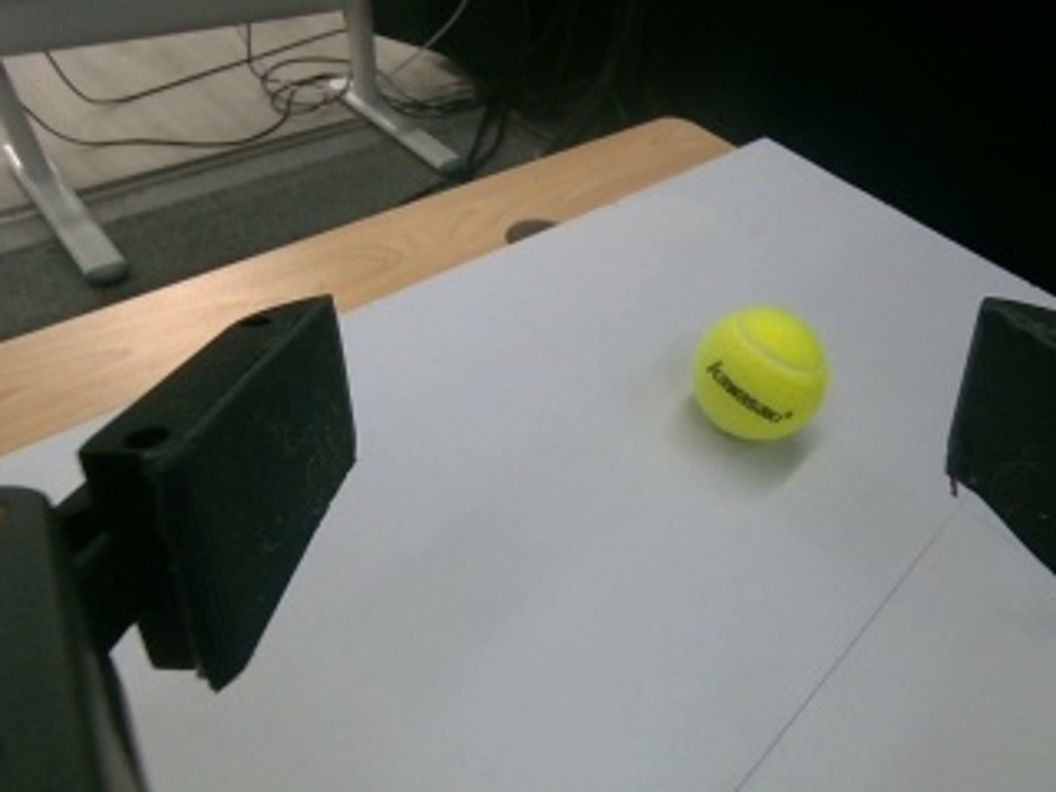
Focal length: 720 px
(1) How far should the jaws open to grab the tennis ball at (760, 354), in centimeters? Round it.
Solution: It measures about 6 centimeters.
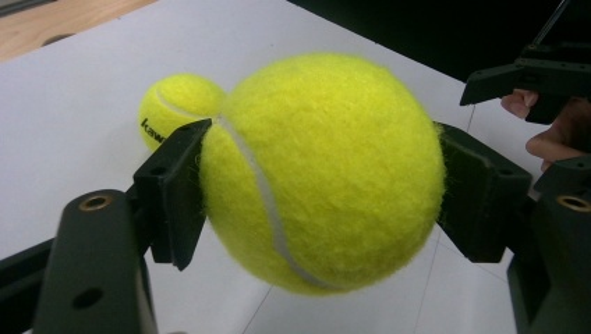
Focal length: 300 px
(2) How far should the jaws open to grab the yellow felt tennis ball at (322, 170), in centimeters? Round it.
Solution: It measures about 7 centimeters.
